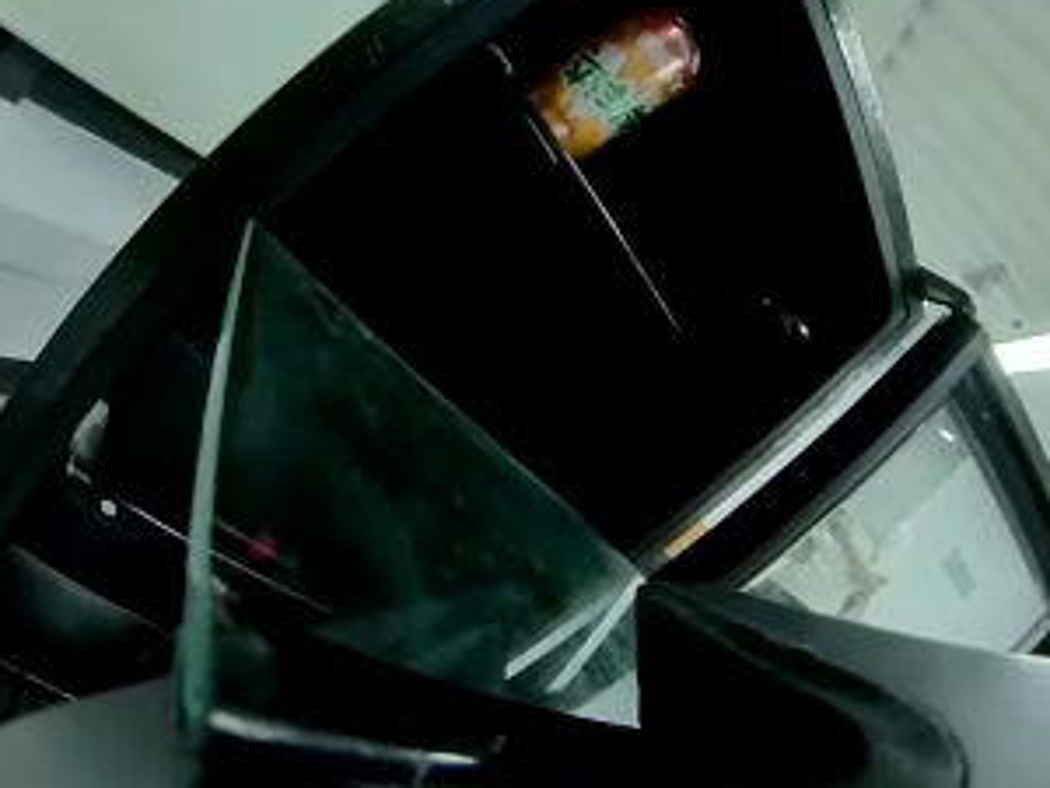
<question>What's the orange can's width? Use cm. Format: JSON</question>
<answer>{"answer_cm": 5.0}</answer>
